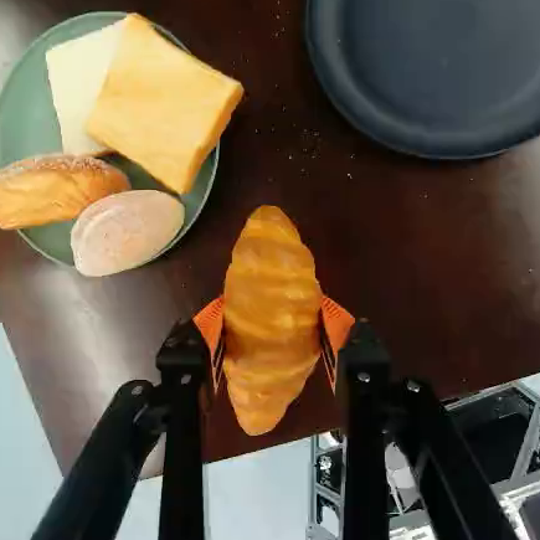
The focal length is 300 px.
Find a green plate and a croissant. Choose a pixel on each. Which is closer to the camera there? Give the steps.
Green plate: at (25, 130), depth ≈ 31.6 cm
Croissant: at (273, 292), depth ≈ 15.8 cm
Depths: 15.8 < 31.6
Closer to the camera: croissant
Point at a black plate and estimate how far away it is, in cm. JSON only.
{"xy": [452, 55], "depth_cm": 25.7}
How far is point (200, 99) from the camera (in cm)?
25.6
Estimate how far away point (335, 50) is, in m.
0.265
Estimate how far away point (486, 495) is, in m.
0.083
